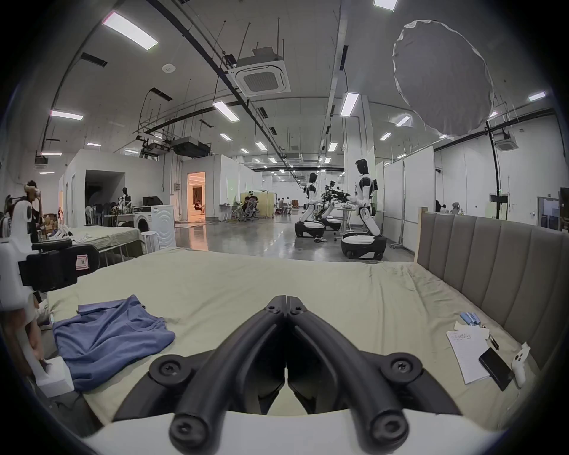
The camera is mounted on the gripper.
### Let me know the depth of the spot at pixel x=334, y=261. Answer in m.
2.40 m.

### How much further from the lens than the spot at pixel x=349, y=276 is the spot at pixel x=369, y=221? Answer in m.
1.61 m.

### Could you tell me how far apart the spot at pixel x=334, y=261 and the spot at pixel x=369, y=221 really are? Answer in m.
0.83 m.

